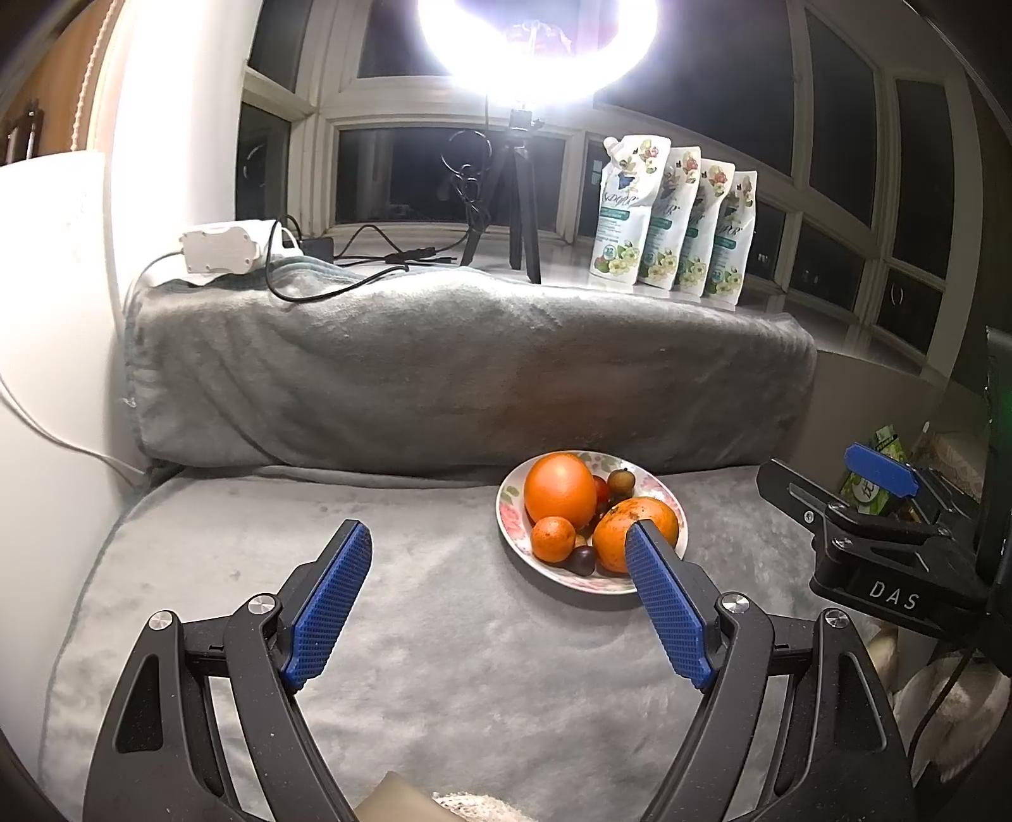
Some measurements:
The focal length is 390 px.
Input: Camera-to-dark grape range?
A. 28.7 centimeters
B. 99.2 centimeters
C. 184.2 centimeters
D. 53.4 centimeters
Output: A.
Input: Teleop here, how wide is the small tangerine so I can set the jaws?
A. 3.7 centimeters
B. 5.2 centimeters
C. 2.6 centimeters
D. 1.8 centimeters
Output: A.
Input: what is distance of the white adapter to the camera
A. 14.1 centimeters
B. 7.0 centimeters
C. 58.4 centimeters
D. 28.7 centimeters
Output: D.
